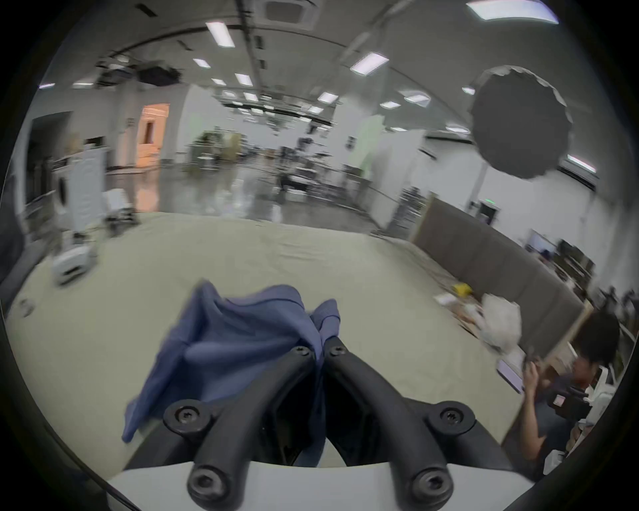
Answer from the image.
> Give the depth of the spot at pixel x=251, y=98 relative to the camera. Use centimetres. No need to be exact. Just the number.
485
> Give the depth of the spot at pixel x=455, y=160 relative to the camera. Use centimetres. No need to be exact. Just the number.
563
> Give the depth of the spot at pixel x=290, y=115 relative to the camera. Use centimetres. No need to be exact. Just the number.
553
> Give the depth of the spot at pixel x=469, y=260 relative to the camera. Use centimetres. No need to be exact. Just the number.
79
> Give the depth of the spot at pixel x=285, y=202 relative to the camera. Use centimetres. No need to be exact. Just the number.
323
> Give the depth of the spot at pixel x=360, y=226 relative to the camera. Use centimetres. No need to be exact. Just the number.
299
